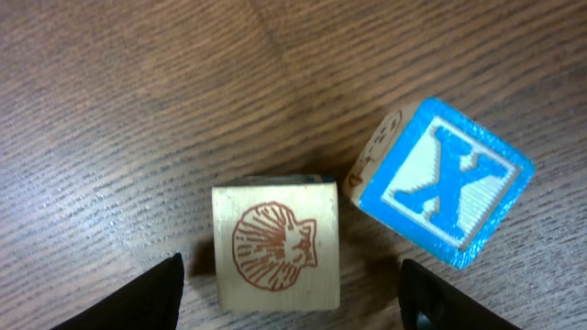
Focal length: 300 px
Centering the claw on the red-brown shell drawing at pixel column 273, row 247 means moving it 0 inches to the left and 1 inch up.
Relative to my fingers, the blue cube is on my right.
